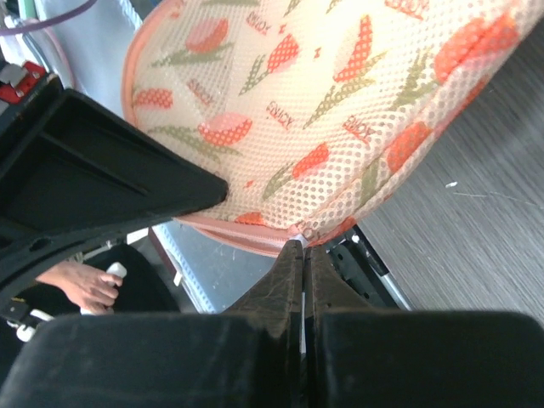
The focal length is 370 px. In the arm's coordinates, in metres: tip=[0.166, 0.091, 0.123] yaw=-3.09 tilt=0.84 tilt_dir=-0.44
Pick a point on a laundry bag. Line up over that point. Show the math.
Laundry bag: pixel (303, 93)
Going straight down, the gripper lands at: (446, 168)
Error right in the image ~ -0.043 m
Error up in the image ~ 0.050 m
Image right, in the arm's axes = (cos(yaw), sin(yaw)) = (cos(-3.09), sin(-3.09)) = (-0.999, -0.052)
Image up, in the arm's axes = (-sin(yaw), cos(yaw)) = (0.052, -0.999)
Move = error right * image right + error up * image up = -0.043 * (-0.999, -0.052) + 0.050 * (0.052, -0.999) = (0.046, -0.048) m
New position = tip + move = (0.166, 0.091) + (0.046, -0.048) = (0.212, 0.043) m
Length of the move = sqrt(0.046**2 + (-0.048)**2) = 0.066 m
Lined up before moving (within 0.02 m)? 0.066 >= 0.02, so no
